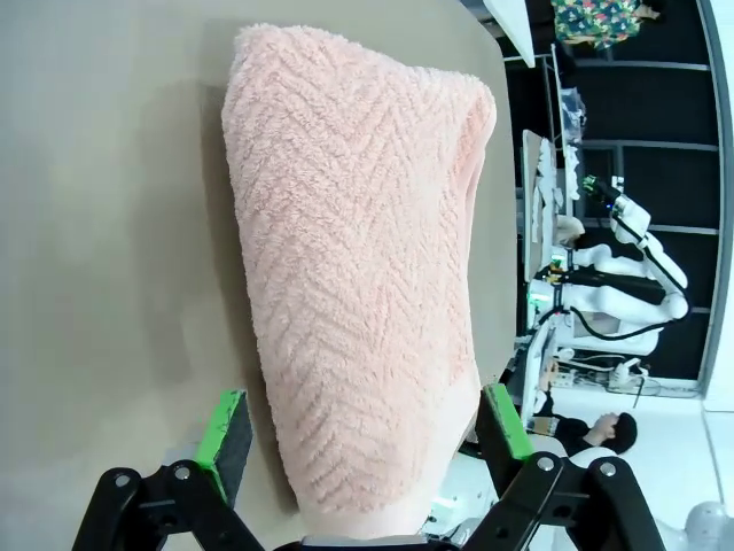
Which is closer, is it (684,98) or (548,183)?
(548,183)

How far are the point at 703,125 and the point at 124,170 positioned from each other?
4388 mm

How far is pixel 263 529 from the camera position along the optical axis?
8.05 inches

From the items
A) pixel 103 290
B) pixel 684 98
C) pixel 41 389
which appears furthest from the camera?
pixel 684 98

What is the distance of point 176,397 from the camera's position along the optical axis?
0.159 meters

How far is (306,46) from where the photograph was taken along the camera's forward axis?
0.142m

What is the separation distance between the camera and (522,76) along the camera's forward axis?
3201mm

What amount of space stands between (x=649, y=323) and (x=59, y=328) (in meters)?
1.887

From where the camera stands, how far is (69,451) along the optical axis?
11.5 centimetres

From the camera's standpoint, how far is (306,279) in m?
0.153

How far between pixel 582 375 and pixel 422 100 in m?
4.383

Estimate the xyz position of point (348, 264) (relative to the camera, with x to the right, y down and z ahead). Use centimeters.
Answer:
(-0.7, -0.7, 16.1)

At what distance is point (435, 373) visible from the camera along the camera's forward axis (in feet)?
0.795

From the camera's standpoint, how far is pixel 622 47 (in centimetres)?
291.9

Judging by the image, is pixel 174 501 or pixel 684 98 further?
pixel 684 98

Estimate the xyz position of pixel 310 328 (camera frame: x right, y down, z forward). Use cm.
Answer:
(-2.1, 1.8, 15.8)

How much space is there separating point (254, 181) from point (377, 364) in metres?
0.091

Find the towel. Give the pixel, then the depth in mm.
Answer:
(356,264), 165 mm
